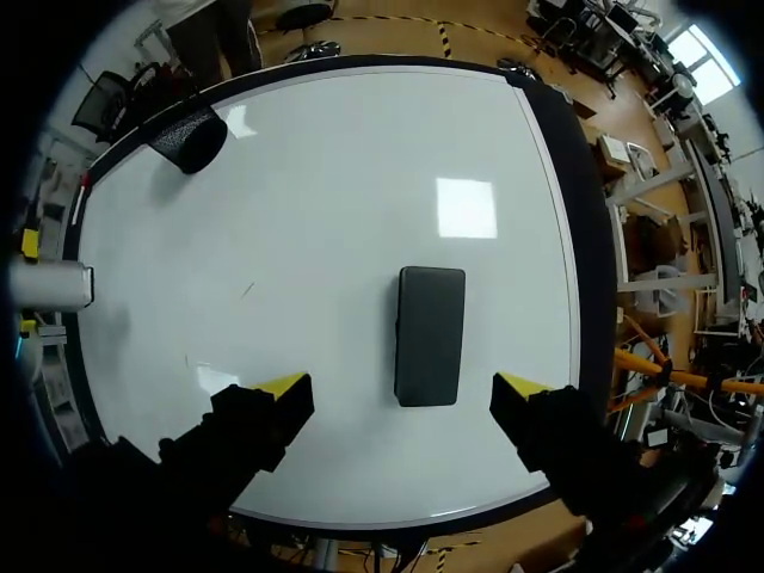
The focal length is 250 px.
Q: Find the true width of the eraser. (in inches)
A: A grasp on the eraser requires a jaw opening of about 1.9 inches.
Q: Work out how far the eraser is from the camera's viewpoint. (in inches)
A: The distance from the camera to the eraser is 7.0 inches.
